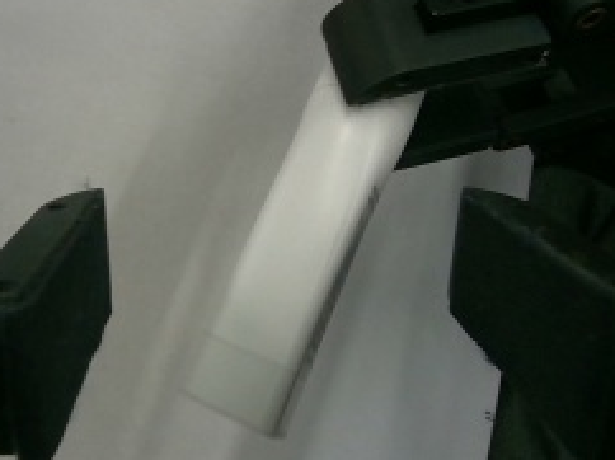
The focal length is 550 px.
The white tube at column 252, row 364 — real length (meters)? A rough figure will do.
0.07 m

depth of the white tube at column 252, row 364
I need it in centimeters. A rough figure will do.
11 cm

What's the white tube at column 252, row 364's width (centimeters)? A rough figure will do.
2 cm

